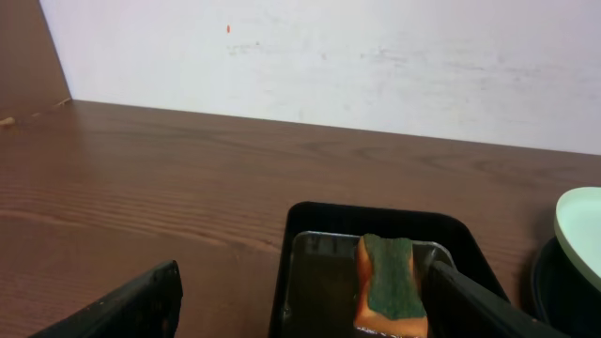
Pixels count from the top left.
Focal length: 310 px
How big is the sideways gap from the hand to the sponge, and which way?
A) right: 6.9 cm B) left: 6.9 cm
A)

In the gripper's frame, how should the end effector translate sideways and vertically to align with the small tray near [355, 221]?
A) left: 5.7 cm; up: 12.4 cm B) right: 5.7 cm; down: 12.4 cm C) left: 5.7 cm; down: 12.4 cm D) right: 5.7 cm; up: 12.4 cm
B)

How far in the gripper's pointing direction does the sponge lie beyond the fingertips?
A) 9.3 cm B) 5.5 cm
A)

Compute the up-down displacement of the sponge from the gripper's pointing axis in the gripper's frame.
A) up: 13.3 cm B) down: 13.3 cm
B)

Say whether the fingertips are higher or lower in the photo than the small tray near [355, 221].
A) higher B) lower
B)

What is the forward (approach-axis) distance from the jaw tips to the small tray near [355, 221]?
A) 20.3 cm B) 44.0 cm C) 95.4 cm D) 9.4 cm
A)

